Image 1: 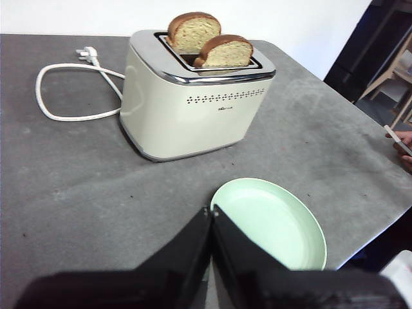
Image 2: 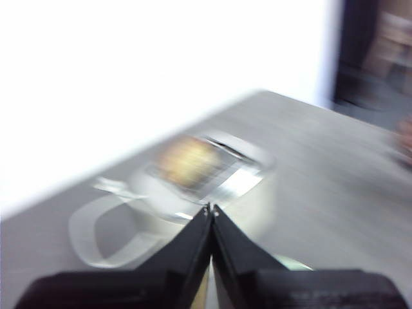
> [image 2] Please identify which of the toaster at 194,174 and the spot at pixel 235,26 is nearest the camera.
the toaster at 194,174
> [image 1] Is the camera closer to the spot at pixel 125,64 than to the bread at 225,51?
no
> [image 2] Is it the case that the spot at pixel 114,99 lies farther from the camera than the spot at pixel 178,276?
yes
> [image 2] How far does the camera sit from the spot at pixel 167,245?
approx. 0.092 m
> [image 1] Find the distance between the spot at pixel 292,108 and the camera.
approx. 0.842 m
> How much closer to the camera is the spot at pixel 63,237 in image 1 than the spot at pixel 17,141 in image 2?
0.313 m
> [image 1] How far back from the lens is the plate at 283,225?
approx. 0.503 m
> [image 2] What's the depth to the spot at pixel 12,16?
approx. 0.592 m
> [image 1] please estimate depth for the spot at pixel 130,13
approx. 0.812 m
